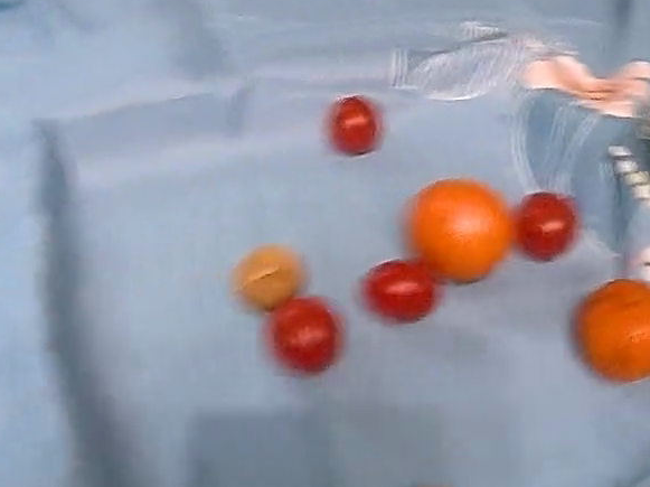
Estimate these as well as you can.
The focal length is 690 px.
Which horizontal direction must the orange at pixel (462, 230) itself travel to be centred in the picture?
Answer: left
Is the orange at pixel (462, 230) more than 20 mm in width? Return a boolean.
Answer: true
